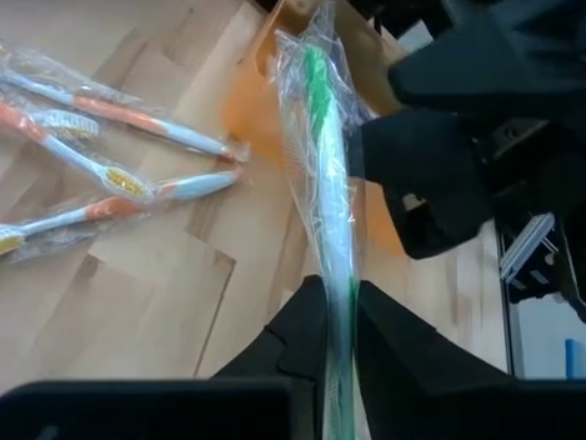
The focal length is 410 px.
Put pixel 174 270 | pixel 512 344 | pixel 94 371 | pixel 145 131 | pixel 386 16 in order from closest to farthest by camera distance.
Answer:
pixel 94 371
pixel 174 270
pixel 145 131
pixel 512 344
pixel 386 16

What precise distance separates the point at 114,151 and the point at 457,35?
0.222m

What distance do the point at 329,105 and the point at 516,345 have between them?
0.496 metres

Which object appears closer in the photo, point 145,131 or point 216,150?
point 145,131

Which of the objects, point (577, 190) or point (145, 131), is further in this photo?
point (145, 131)

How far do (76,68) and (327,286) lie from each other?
254mm

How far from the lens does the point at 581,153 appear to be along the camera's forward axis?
0.139m

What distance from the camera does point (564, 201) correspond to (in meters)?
0.145

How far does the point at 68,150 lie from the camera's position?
22.8 cm

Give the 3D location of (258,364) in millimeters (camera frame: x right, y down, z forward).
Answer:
(-5, 22, 62)

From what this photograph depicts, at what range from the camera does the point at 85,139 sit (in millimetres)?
244

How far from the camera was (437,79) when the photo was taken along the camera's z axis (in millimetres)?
102

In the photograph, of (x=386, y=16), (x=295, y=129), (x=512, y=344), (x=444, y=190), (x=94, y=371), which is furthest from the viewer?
(x=386, y=16)

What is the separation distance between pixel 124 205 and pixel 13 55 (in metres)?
0.107

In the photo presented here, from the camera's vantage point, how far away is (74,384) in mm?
36

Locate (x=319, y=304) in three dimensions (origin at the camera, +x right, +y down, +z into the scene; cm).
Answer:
(0.6, 1.8, 8.8)

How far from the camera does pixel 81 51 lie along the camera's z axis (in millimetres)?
276

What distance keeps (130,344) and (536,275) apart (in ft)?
2.138

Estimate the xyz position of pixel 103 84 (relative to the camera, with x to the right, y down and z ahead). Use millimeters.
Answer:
(-128, -92, 276)

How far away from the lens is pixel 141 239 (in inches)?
9.99

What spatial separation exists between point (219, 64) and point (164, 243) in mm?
177

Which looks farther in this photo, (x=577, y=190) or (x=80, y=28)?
(x=80, y=28)

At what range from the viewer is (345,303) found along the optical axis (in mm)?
101
